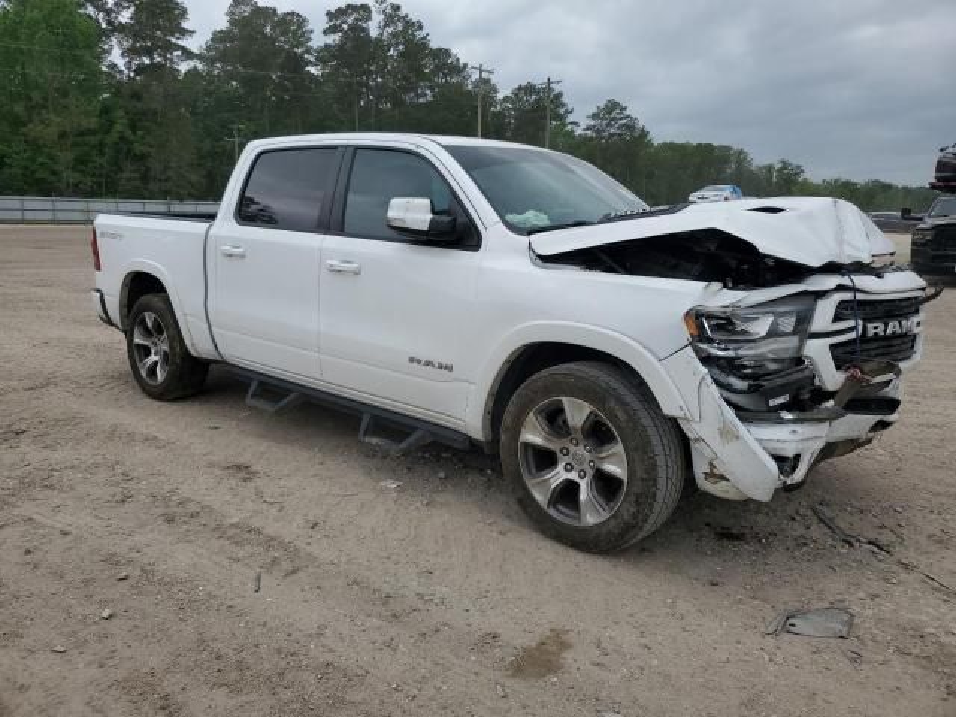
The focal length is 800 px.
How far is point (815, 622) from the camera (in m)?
3.19
